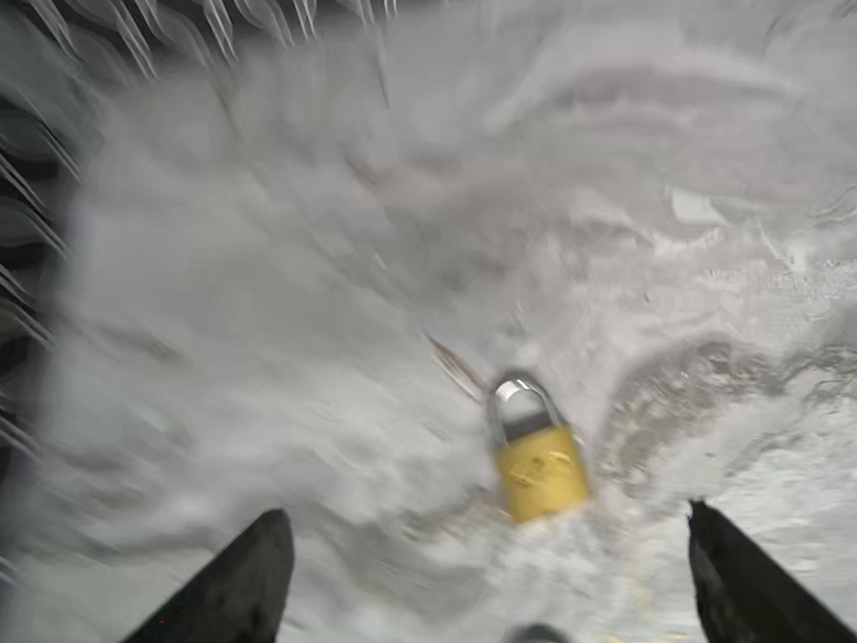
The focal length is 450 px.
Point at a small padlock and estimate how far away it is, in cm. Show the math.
Position in the image: (534, 447)
Opposite edges: (494, 454), (571, 433)
Size in the image = √((571 − 494)² + (454 − 433)²) = 80 px
Physical size ≈ 4.6 cm
Distance from the camera = focal length × physical size ÷ size in the image = 450 × 4.6 ÷ 80 = 25.9 cm
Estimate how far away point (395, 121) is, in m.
0.364
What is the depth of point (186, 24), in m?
0.410
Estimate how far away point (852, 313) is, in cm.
27.3
